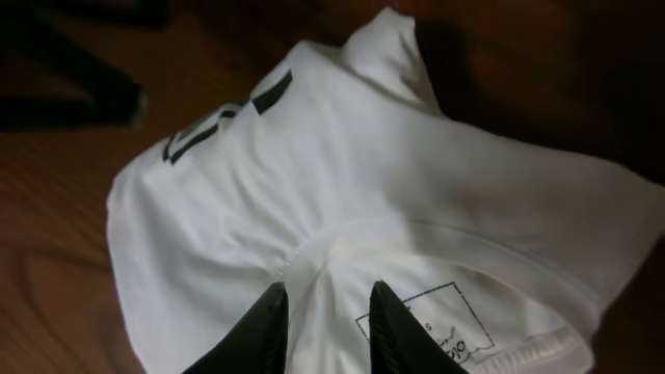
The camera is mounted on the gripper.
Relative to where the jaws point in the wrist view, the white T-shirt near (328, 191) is 1 mm up.
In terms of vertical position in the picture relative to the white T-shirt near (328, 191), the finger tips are further down.
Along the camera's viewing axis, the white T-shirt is 162 mm out.
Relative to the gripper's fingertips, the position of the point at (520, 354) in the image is lower.
